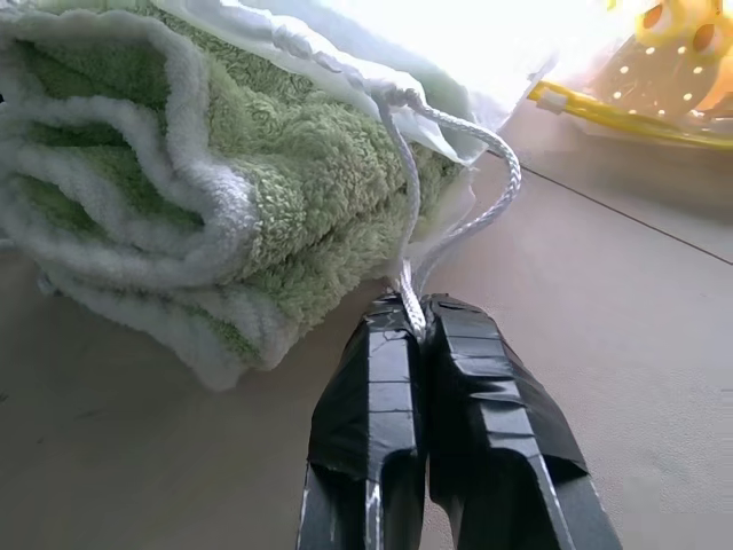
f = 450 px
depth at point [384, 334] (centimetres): 6.3
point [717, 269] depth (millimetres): 189
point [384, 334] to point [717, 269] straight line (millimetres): 195
